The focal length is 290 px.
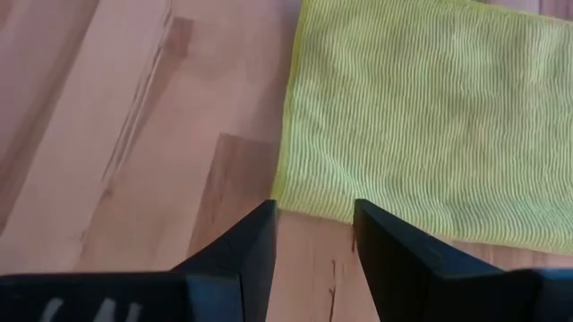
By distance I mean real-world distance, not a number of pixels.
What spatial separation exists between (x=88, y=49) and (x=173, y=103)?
58 millimetres

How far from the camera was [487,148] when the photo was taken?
0.534ft

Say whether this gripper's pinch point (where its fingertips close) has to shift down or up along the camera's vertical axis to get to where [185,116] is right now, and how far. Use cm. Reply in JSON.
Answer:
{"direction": "up", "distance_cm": 4.3}

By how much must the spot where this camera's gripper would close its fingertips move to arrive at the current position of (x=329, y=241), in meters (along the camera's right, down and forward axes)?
(0.009, 0.021, 0.037)

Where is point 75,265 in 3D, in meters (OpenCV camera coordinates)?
(-0.100, 0.048, 0.135)

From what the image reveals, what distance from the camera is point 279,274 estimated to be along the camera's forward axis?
0.461 ft

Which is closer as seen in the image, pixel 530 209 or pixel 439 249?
pixel 439 249

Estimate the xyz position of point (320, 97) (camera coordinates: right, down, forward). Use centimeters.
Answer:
(1.8, -3.6, 16.2)

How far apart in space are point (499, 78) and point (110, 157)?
0.22 metres

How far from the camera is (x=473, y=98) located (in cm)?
16.9

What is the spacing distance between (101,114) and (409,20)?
18.5cm

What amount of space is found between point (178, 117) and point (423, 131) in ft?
0.44

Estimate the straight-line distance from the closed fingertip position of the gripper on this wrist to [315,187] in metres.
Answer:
0.04

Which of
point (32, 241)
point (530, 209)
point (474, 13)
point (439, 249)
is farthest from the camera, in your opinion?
point (474, 13)

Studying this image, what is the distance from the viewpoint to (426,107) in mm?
166

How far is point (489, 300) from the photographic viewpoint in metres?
0.04

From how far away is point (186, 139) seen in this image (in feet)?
0.50

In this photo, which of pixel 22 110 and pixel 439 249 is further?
pixel 22 110

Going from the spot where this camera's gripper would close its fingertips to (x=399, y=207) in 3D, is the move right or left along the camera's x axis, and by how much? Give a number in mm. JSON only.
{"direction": "right", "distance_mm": 47}

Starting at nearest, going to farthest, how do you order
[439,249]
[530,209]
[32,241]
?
[439,249] → [32,241] → [530,209]

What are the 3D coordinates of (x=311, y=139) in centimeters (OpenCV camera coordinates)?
(1.2, -1.2, 15.7)

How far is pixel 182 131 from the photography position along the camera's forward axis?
0.501 ft

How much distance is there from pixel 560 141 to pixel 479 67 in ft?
0.20

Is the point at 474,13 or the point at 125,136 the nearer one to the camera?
the point at 125,136

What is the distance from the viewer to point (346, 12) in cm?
17.5

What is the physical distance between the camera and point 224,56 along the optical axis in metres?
0.16

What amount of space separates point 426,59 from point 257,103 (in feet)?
0.34
